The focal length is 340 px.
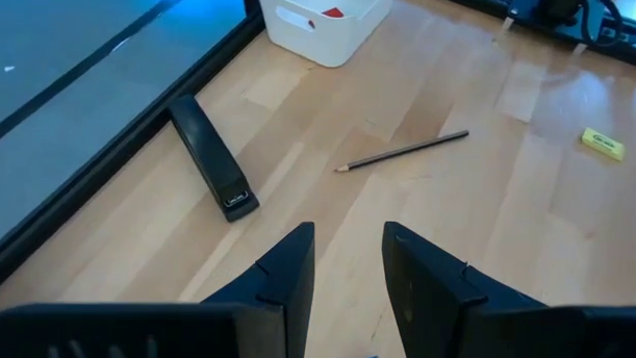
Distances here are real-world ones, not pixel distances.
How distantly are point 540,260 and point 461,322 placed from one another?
0.350 m

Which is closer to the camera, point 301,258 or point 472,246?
point 301,258

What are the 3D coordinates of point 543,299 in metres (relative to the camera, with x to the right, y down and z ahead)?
(0.216, 0.115, 0.318)

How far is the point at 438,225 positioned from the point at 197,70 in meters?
0.343

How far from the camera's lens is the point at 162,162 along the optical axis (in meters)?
0.377

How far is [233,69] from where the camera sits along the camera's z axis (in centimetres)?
45.4

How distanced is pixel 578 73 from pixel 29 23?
2379 millimetres

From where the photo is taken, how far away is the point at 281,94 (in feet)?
1.426

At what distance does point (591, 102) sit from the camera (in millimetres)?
448

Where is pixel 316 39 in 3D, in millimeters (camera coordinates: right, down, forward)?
(-1, -178, 431)

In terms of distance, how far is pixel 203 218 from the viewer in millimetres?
346

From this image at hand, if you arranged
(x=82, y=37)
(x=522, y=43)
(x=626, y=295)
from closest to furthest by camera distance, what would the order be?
(x=626, y=295)
(x=522, y=43)
(x=82, y=37)

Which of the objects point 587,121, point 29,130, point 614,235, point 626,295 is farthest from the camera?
point 29,130

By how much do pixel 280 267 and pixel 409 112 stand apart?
38.9 centimetres

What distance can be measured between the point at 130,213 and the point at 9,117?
1.637 m

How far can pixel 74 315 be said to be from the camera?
0.115ft

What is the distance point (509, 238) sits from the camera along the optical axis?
1.140ft

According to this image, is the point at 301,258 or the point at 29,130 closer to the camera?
the point at 301,258

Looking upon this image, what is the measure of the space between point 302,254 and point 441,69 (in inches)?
18.11

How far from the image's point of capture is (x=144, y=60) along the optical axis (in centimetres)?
167.1

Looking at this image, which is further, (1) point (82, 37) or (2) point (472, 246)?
(1) point (82, 37)

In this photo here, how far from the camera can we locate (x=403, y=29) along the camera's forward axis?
509mm

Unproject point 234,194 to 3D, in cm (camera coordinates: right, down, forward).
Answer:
(-7.8, 1.4, 31.7)
